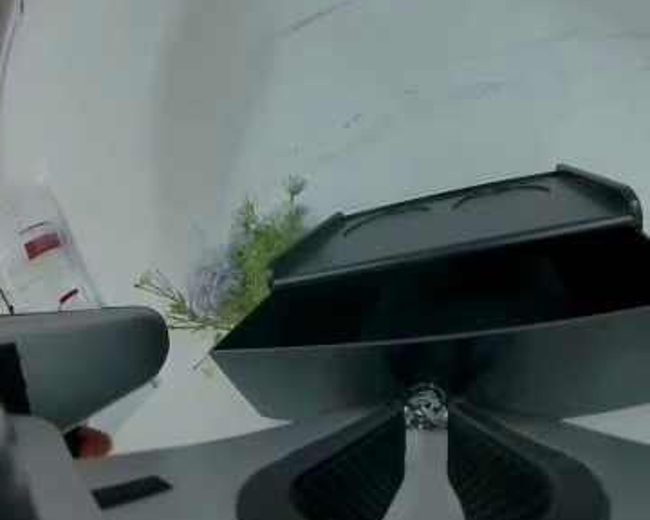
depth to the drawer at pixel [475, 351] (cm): 9.0
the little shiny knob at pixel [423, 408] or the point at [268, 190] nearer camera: little shiny knob at pixel [423, 408]
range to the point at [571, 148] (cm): 18.0
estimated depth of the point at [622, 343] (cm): 6.0
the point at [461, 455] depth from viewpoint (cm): 7.8
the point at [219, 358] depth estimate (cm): 15.6
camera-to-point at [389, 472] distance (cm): 8.6
